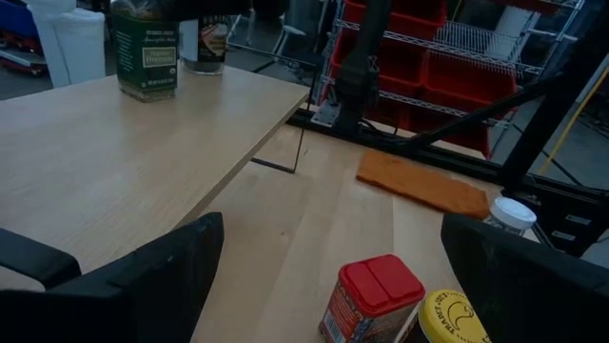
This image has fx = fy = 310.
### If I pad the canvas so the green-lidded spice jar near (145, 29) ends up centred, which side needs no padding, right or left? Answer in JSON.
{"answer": "right"}

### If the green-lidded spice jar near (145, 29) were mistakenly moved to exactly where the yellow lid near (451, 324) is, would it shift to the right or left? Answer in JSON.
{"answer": "right"}

